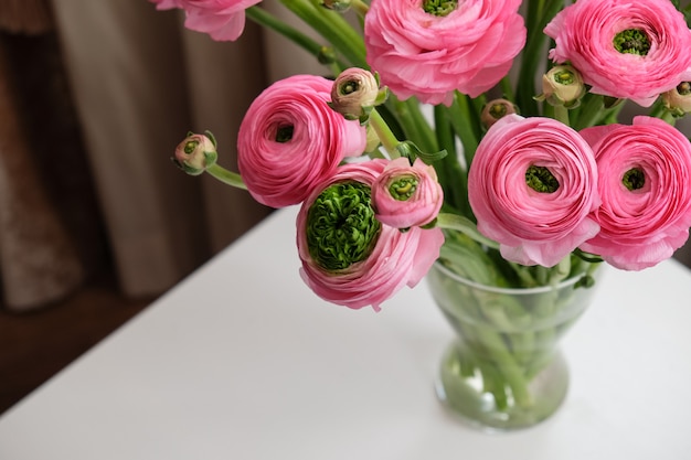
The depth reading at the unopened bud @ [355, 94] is 63.2 cm.
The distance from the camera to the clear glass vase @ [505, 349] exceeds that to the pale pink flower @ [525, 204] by 24.4 cm.
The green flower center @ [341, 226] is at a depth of 64.4 cm.
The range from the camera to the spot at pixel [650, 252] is 66.5 cm.
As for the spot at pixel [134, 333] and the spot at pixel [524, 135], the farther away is the spot at pixel [134, 333].
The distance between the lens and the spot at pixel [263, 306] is 104.8 cm.
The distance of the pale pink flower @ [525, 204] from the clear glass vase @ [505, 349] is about 26.5 cm.
